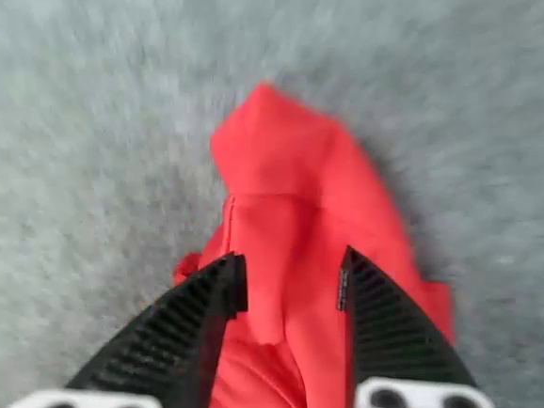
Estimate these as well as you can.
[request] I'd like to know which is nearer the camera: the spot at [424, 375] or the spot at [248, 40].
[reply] The spot at [424, 375].
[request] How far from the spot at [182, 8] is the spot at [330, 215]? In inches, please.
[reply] 4.9 in.
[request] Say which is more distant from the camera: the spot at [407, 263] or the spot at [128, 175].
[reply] The spot at [128, 175].
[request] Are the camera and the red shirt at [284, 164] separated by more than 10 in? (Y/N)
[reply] N.
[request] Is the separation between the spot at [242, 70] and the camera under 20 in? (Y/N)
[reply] Y.
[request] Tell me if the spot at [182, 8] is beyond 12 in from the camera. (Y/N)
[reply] N.
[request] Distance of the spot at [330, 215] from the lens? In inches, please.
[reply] 7.5 in.
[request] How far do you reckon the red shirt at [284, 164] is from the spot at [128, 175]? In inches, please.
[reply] 3.3 in.
